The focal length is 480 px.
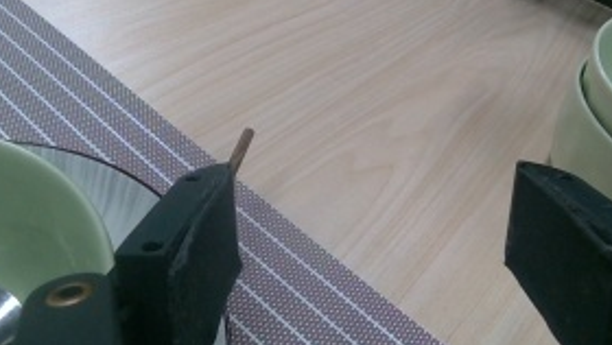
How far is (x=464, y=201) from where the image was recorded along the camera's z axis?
248 mm

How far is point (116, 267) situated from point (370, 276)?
15.7 centimetres

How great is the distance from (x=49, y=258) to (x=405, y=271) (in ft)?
0.465

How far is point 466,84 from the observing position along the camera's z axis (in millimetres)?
318

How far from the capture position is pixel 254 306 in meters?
0.194

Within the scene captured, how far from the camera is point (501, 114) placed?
30.1 centimetres

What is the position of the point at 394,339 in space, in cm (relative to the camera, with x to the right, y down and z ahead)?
(3.6, 6.8, 19.3)

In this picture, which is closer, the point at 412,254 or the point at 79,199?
the point at 79,199

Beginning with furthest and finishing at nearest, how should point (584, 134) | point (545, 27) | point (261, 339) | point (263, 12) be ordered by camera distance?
1. point (545, 27)
2. point (263, 12)
3. point (584, 134)
4. point (261, 339)

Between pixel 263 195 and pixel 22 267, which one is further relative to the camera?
pixel 263 195

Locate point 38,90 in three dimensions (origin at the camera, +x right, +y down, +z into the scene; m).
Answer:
(-0.141, -0.044, 0.256)

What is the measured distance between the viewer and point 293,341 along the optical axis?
18.7 cm

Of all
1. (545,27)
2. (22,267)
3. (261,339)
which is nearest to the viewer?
(22,267)

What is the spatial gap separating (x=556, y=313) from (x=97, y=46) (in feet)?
0.927

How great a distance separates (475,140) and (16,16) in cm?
28.9

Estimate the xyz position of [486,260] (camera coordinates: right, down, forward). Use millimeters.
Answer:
(87, 43, 225)

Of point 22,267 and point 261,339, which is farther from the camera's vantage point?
point 261,339

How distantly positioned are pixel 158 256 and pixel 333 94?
0.764 feet

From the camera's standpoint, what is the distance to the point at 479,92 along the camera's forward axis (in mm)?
313

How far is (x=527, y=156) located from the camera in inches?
10.96

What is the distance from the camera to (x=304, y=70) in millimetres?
300

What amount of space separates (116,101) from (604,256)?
9.65 inches

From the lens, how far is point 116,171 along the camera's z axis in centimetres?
18.8
